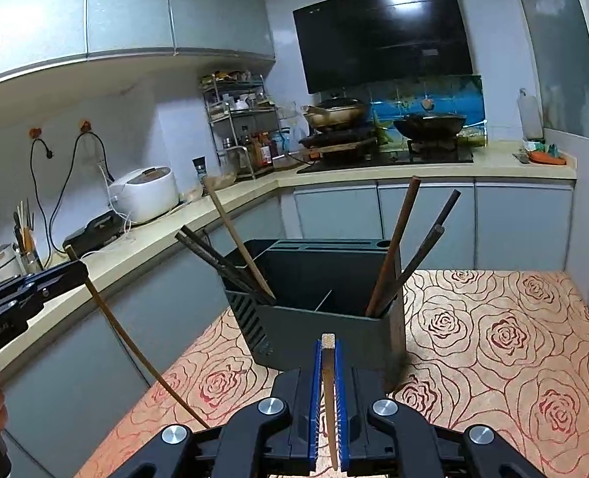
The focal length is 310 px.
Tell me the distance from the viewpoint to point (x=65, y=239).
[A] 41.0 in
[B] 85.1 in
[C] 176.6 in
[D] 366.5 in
[A]
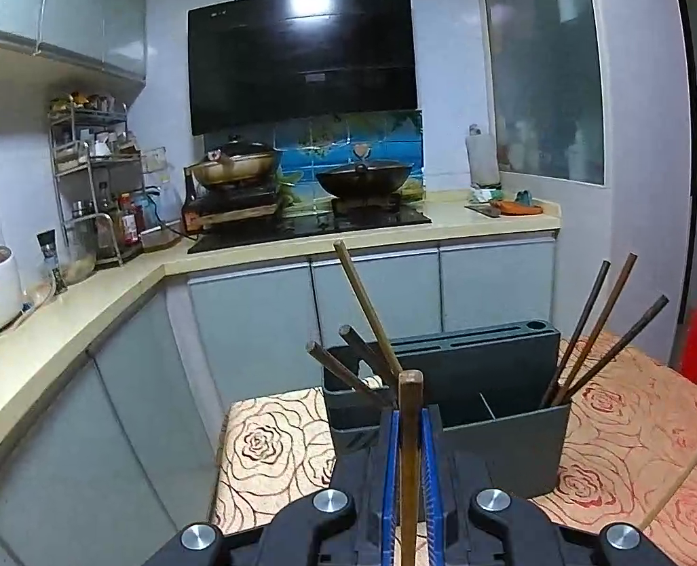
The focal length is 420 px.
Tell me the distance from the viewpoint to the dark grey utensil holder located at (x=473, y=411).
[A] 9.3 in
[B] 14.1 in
[B]
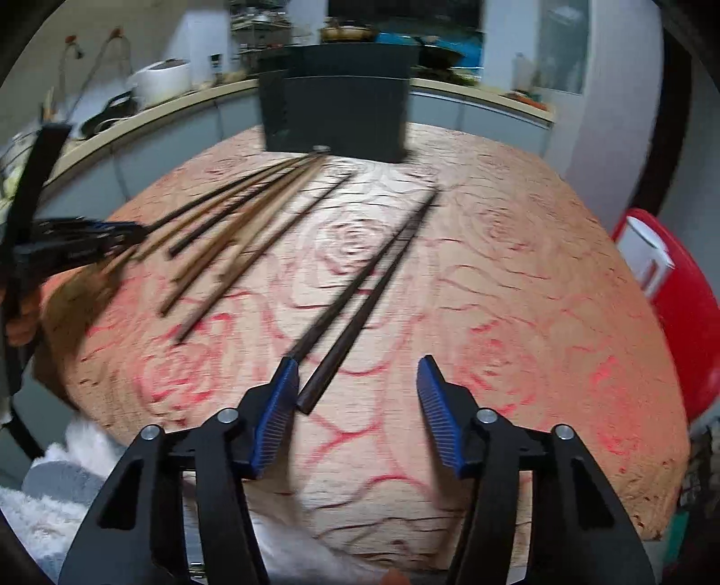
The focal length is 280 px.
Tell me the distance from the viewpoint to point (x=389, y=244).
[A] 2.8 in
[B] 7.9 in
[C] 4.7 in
[B]
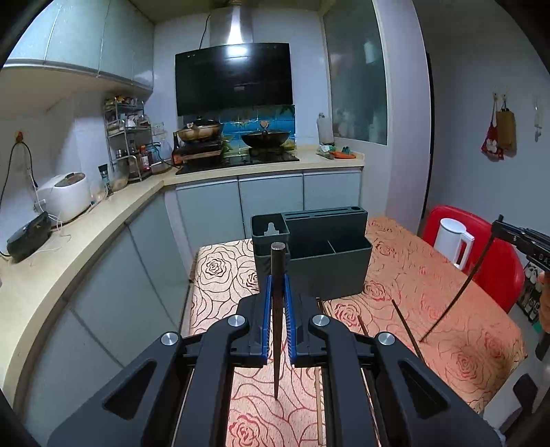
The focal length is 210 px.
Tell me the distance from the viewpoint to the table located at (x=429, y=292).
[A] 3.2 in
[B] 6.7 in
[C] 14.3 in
[C]
